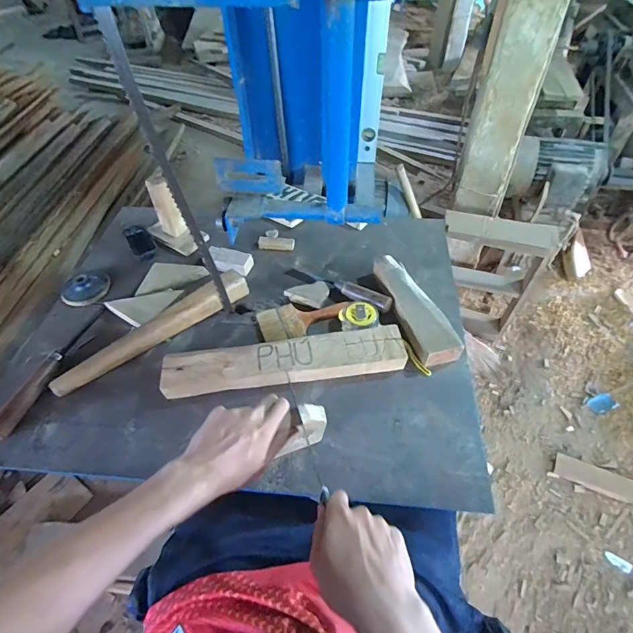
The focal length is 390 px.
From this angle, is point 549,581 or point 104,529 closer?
point 104,529

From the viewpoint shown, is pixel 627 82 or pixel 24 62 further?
pixel 24 62

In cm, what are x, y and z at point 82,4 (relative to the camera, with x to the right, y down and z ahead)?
(-21.8, -29.1, 36.7)

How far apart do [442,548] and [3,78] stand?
2212mm

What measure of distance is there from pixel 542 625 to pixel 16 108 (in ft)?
8.048

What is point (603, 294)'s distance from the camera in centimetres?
172.2

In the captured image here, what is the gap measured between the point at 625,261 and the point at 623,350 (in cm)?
45.9

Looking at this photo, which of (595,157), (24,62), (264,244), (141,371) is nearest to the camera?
(141,371)

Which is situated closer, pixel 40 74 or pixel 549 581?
pixel 549 581

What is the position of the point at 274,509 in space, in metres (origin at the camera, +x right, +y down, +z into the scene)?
(-0.059, 0.273, 0.558)

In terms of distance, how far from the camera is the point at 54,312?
2.514 ft

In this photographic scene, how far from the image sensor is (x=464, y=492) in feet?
1.764

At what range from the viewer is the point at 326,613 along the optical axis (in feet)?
1.399

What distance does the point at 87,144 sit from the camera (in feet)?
5.902

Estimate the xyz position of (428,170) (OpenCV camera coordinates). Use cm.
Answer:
(68.1, -89.0, 240.3)

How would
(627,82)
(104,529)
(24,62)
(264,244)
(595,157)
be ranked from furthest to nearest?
(24,62), (627,82), (595,157), (264,244), (104,529)

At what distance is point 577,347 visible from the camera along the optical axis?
1630 mm

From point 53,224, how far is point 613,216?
2.415 m

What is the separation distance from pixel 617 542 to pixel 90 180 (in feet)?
7.769

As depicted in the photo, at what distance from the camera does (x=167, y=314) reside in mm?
695

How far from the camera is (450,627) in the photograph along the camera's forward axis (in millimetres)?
470

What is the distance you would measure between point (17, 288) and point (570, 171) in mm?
1987

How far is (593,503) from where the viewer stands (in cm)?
124.4
